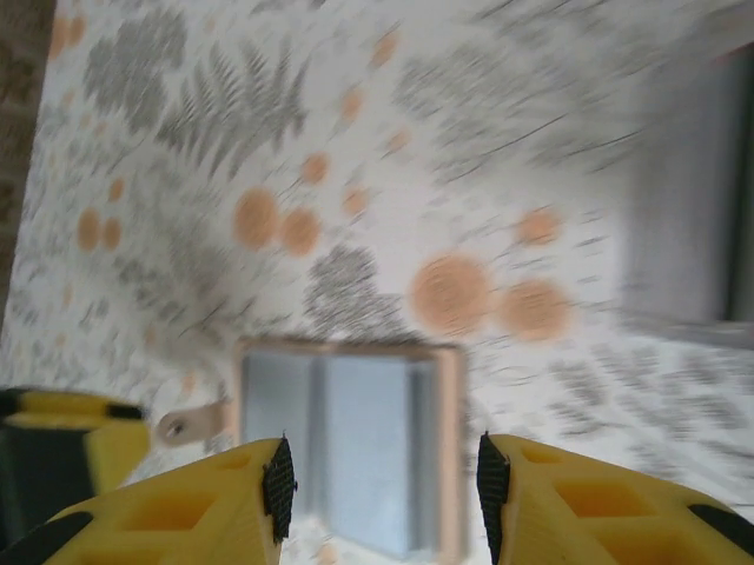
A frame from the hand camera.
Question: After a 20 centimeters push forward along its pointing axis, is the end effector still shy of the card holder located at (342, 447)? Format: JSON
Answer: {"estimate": false}

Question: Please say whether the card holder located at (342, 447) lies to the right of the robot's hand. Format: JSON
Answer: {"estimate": false}

